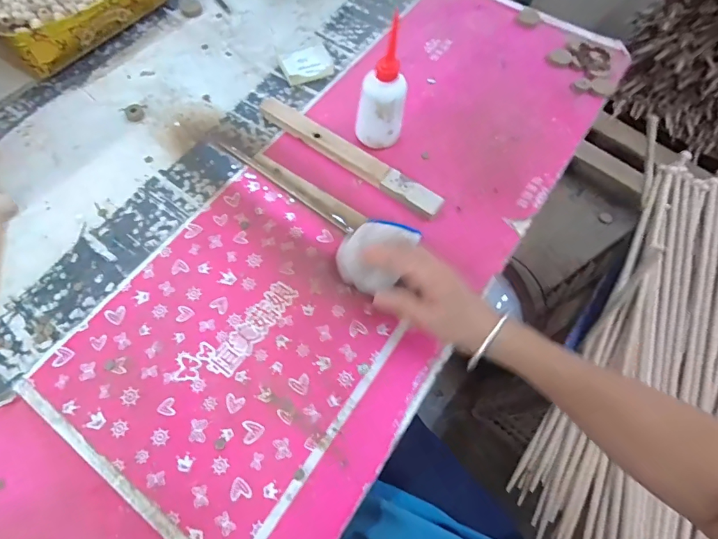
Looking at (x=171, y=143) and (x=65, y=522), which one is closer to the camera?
(x=65, y=522)

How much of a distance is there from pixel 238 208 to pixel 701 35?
150.1 centimetres

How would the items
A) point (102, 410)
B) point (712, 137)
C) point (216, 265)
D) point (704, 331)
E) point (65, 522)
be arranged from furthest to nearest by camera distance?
1. point (712, 137)
2. point (704, 331)
3. point (216, 265)
4. point (102, 410)
5. point (65, 522)

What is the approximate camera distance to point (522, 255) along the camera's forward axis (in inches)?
51.32

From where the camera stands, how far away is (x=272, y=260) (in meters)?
0.49

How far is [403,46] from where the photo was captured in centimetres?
67.0

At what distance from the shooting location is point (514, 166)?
1.940ft

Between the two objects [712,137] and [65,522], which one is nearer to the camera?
[65,522]

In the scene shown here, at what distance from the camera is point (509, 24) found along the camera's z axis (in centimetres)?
70.5

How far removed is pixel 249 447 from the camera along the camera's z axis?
40.3cm

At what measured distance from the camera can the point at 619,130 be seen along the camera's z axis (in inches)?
53.24

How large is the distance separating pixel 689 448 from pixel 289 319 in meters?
0.37

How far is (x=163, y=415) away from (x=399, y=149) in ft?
1.47

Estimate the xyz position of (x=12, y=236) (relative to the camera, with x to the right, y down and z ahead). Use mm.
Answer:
(-429, -41, 471)

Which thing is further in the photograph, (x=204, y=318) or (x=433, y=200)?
(x=433, y=200)

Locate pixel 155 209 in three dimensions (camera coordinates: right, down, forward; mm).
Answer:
(-265, -77, 508)

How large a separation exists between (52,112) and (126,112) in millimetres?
113

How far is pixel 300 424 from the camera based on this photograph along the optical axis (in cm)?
41.7

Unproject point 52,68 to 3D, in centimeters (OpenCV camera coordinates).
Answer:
(-45.7, -29.8, 57.2)

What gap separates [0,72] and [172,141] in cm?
30.3

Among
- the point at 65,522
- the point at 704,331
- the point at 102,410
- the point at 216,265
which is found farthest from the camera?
the point at 704,331

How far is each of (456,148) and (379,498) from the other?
455 millimetres

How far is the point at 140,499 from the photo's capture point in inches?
14.66
